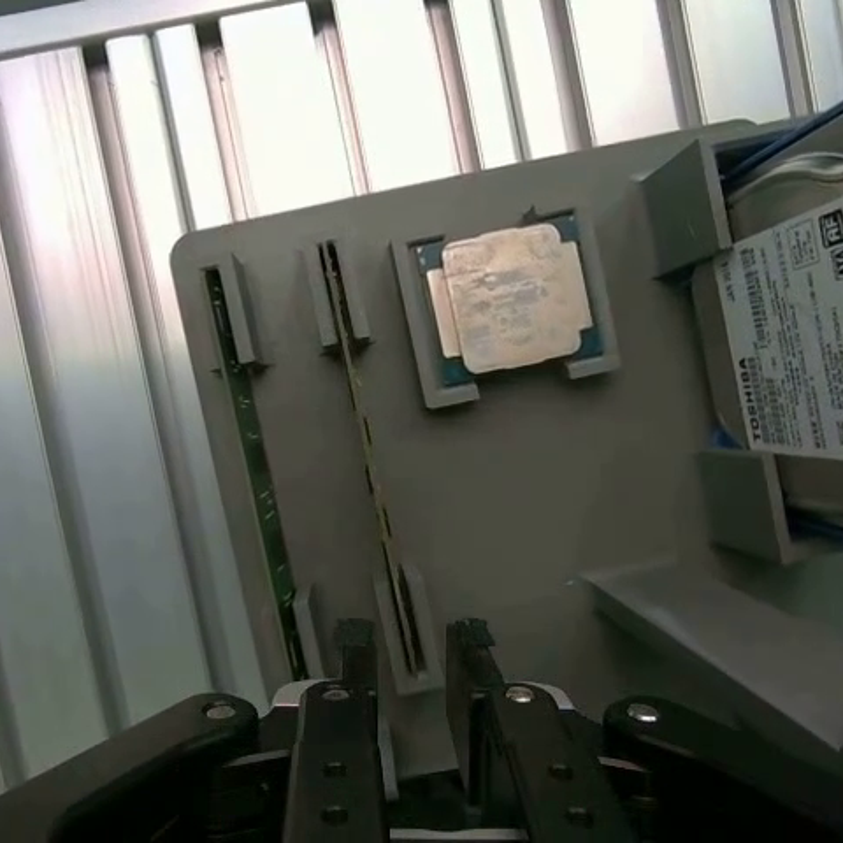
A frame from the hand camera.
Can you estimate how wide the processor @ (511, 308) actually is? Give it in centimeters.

5.0 centimeters

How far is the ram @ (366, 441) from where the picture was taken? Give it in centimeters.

22.6 centimeters

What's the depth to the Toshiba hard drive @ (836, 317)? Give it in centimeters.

16.4 centimeters

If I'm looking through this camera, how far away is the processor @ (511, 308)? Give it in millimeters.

220 millimeters

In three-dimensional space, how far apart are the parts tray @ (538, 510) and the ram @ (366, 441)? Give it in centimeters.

6.3 centimeters

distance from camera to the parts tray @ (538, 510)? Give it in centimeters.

23.4 centimeters

